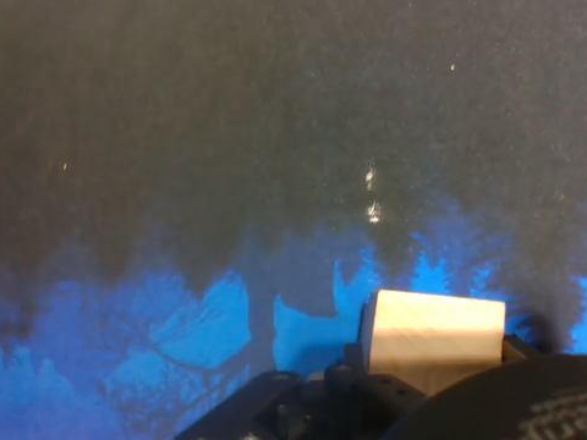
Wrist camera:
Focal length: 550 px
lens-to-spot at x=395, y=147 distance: 31 centimeters
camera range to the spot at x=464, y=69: 31 centimeters
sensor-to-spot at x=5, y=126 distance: 33 centimeters
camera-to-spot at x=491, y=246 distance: 30 centimeters
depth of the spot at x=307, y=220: 31 centimeters
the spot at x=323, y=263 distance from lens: 31 centimeters
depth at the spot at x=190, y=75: 32 centimeters
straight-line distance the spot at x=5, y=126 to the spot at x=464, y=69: 26 centimeters
